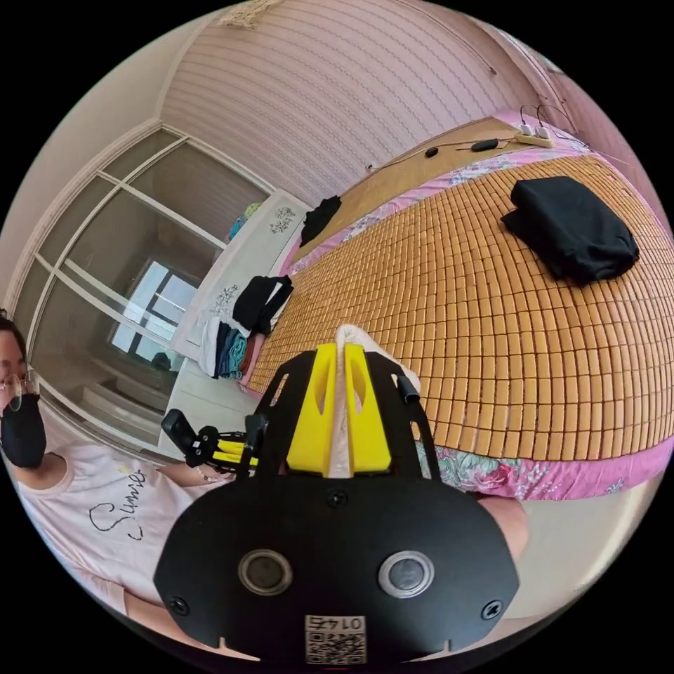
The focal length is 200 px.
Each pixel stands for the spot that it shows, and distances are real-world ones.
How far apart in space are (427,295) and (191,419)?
1.662 metres

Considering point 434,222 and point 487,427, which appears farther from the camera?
point 434,222

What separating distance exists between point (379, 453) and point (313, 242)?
1.472 meters

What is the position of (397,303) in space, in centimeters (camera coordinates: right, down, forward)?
(14.9, -9.9, 47.2)

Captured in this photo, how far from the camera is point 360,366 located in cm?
9.8

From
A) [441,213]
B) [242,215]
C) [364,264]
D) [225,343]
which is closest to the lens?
[441,213]

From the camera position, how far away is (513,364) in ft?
0.749

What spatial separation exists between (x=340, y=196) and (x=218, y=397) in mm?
1993

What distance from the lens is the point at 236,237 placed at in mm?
1315

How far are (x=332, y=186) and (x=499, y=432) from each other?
2031mm

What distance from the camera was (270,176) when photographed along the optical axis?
4.760ft

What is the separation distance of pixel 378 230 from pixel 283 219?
4.125ft

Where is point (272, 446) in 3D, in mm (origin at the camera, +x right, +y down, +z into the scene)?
(-23, 36, 62)

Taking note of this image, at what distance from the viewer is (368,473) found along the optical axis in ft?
0.185

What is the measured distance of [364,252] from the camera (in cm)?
71.2

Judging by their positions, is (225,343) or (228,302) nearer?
(225,343)

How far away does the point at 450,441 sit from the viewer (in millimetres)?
253

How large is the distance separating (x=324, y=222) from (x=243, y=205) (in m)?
1.162

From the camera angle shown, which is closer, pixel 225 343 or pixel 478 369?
pixel 478 369

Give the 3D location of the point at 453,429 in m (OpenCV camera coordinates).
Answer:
(0.180, 0.134, 0.259)

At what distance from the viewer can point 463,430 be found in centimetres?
24.7

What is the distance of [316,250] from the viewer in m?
1.162

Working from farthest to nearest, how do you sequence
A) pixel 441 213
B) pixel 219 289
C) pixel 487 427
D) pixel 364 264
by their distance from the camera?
1. pixel 219 289
2. pixel 364 264
3. pixel 441 213
4. pixel 487 427
